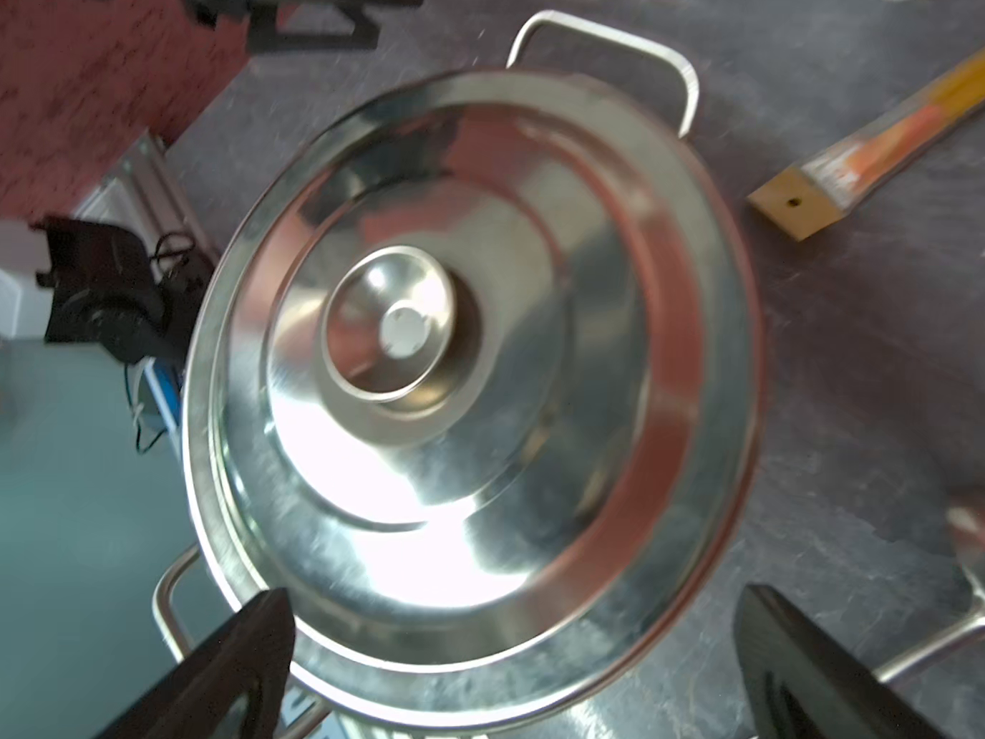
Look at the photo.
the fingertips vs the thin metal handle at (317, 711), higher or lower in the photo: higher
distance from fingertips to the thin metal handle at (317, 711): 14.8 cm
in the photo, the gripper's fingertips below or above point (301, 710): above
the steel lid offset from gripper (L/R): 1.4 cm left
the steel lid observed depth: 18.2 cm
